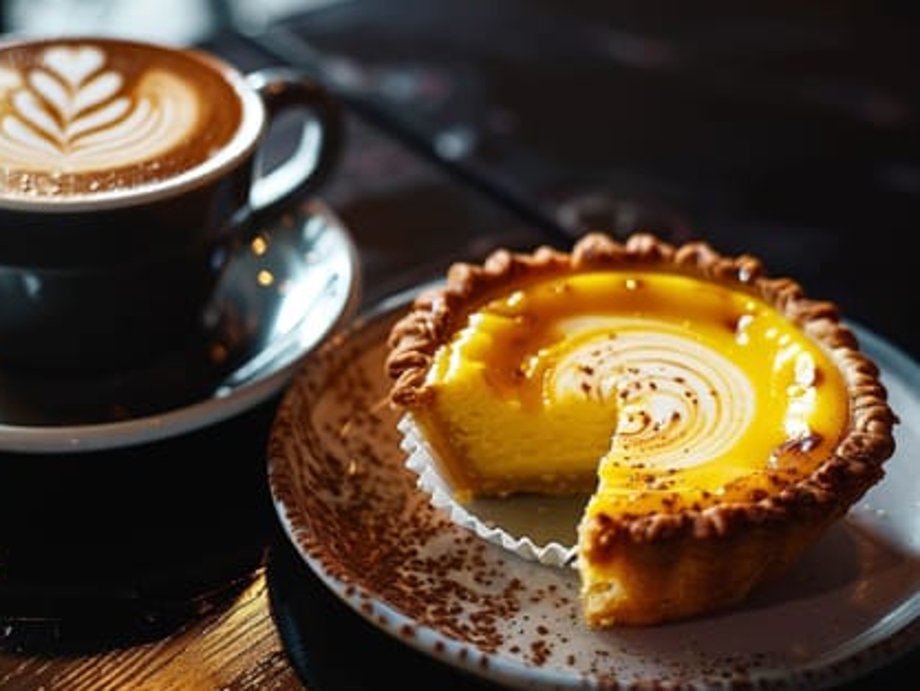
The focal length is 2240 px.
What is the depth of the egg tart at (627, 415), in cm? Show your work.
Opposite edges: (456, 263), (775, 579)
Physical span ≈ 10.5 cm
Apparent span = √((775 − 456)² + (579 − 263)²) = 449 px
Distance from the camera = focal length × physical span ÷ apparent span = 2240 × 10.5 ÷ 449 = 52.4 cm
